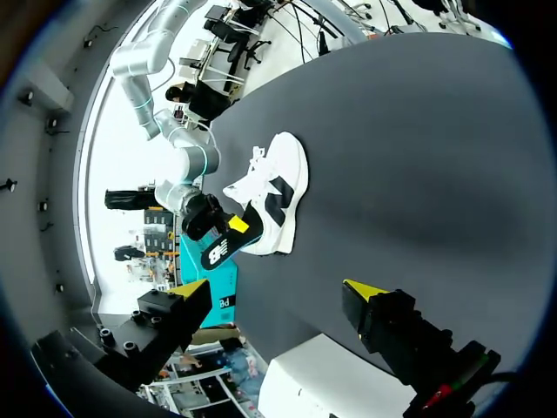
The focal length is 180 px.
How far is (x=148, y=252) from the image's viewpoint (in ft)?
8.017

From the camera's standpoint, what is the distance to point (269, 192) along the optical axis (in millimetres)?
379

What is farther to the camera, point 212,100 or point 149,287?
point 149,287

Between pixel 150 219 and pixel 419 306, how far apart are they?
3.169 metres

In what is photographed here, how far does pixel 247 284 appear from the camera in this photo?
598 mm

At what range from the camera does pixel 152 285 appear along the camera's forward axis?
2.928 m

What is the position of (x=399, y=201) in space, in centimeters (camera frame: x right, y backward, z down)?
(19.3, -24.1, -1.9)

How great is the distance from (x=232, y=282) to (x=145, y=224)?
8.562 feet

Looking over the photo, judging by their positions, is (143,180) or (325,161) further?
(143,180)

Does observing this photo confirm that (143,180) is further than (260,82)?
Yes

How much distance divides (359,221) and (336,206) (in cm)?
5.8

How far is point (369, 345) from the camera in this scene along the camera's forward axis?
2.29 inches

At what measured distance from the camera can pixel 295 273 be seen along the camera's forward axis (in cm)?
42.0

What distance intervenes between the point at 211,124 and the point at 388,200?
1142 millimetres

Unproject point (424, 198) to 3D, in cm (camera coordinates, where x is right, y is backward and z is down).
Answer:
(21.9, -20.8, -2.2)

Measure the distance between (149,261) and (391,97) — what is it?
3884 mm

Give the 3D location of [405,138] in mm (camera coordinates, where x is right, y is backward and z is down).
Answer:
(209, -226, -123)

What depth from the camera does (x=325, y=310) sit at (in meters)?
0.342

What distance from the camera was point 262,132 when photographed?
1.817 ft

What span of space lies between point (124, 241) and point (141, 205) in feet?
4.136

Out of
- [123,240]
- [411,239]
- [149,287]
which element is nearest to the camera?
[411,239]

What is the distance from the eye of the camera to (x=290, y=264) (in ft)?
1.429

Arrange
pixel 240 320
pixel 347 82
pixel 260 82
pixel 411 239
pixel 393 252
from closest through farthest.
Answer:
1. pixel 411 239
2. pixel 393 252
3. pixel 347 82
4. pixel 240 320
5. pixel 260 82
